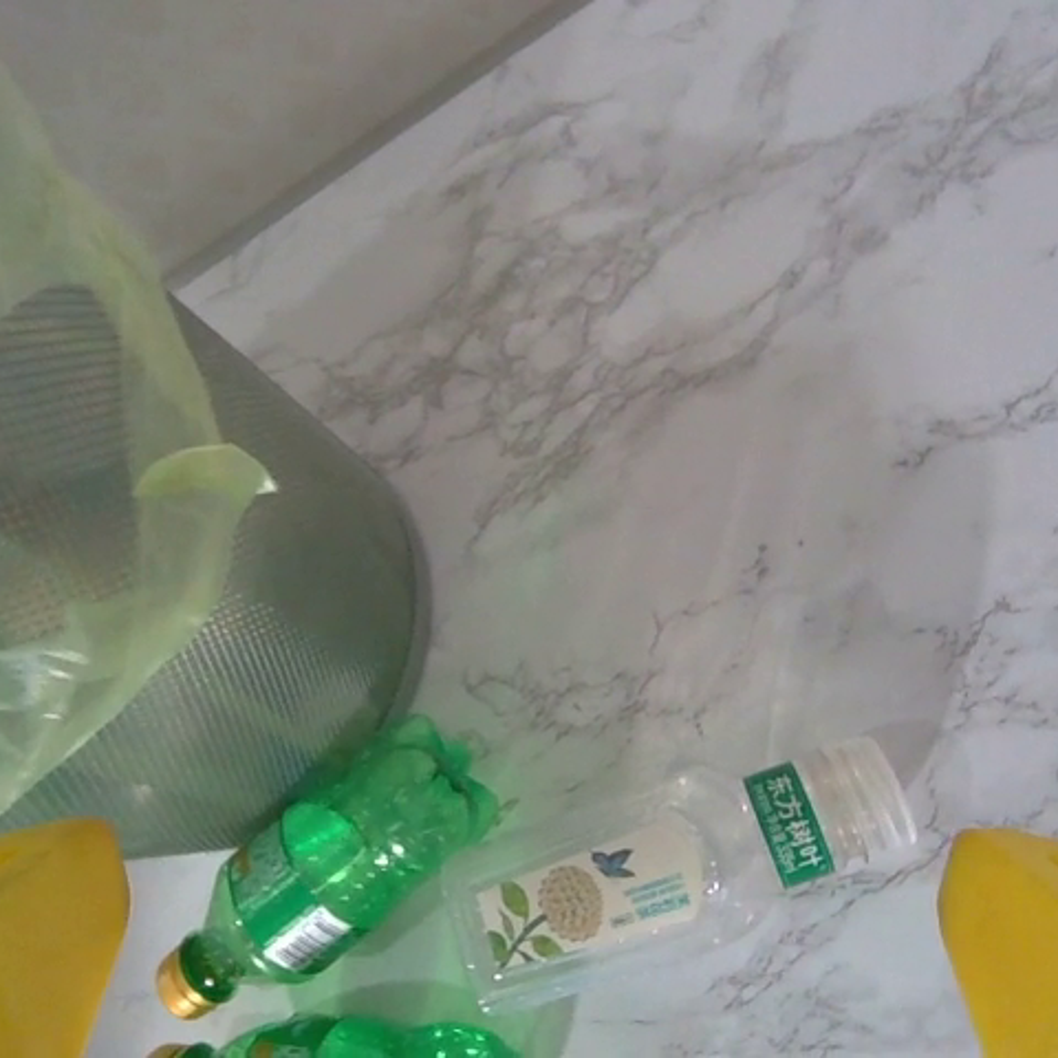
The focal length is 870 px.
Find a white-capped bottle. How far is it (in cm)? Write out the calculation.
Location: (605, 891)
Edges: (459, 941), (900, 788)
Apparent size = sqrt((900 - 459)**2 + (941 - 788)**2) = 467 px
Actual size ~ 15.9 cm
Depth = focal length * actual size / apparent size = 870 * 15.9 / 467 = 29.6 cm
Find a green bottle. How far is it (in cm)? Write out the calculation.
Location: (325, 871)
Edges: (168, 1004), (468, 752)
Apparent size = sqrt((468 - 168)**2 + (1004 - 752)**2) = 392 px
Actual size ~ 16.2 cm
Depth = focal length * actual size / apparent size = 870 * 16.2 / 392 = 36.0 cm
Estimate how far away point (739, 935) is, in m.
0.318
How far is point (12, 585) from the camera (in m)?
0.175
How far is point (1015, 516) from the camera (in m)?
0.334
